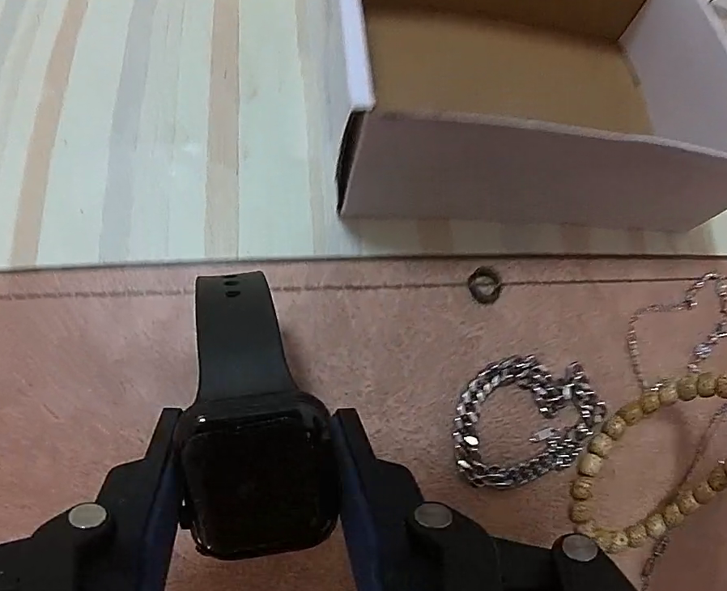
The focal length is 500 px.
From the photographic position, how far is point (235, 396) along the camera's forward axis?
9.8 cm

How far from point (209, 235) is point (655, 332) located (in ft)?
0.637

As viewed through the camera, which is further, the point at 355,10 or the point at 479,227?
the point at 479,227

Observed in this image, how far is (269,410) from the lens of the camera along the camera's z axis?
0.096 m

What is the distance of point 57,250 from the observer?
0.166 metres

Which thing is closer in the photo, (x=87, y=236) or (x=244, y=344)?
(x=244, y=344)

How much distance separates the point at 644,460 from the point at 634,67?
0.198m

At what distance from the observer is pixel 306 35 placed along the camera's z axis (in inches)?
8.14

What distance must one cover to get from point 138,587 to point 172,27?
22.9 centimetres

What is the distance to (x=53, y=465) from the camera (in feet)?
0.481

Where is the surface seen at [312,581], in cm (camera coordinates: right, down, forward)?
(-1.3, 9.9, 15.2)

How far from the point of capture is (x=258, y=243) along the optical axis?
0.586 ft

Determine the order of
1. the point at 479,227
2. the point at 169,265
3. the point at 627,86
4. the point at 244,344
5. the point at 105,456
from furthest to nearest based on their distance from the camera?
the point at 627,86 > the point at 479,227 > the point at 169,265 > the point at 105,456 > the point at 244,344

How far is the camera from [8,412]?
0.148m

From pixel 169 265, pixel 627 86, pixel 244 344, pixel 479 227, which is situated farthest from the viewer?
pixel 627 86

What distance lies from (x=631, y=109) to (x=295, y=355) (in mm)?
211

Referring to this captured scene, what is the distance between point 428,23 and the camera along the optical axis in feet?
0.704

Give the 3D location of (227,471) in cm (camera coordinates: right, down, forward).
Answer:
(-2.7, 3.6, 9.4)

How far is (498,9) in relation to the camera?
0.215 meters

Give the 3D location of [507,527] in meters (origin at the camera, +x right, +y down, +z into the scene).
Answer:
(0.057, 0.085, 0.166)

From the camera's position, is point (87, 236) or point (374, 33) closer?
point (87, 236)

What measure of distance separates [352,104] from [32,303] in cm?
14.0

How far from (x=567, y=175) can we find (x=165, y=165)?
0.149 meters
